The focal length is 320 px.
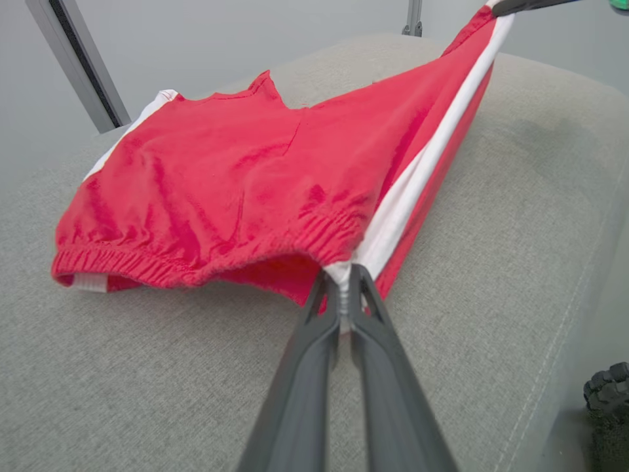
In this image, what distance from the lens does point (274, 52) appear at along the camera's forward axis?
82.2 cm

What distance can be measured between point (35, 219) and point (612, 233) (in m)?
0.450

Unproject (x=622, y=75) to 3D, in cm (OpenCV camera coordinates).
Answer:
(77.9, -41.4, 72.3)

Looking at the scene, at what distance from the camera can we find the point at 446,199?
24.7 centimetres

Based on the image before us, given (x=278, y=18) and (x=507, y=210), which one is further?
(x=278, y=18)

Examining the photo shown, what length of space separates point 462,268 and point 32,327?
0.261 meters

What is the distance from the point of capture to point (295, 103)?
39.4 cm

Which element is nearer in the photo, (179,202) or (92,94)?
(179,202)

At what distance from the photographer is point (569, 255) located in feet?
0.679

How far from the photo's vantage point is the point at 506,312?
0.594ft

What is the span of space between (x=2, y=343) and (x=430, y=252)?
25.9cm

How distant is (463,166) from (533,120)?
0.471 ft

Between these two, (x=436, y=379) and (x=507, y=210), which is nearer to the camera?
(x=436, y=379)

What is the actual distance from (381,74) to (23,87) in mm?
565

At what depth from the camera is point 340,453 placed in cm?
13.4

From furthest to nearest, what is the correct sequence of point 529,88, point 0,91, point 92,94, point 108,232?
point 92,94
point 0,91
point 529,88
point 108,232

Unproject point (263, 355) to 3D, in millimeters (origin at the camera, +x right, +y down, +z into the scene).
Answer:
(-27, 64, 173)

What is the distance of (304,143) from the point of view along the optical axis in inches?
11.37

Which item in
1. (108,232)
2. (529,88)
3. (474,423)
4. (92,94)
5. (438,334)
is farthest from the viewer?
(92,94)

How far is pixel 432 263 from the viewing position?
0.684 feet

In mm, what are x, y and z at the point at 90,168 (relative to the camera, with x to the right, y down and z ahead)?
(-206, -63, 319)

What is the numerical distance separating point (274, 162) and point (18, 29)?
1.799 feet

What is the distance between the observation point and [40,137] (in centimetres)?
59.4
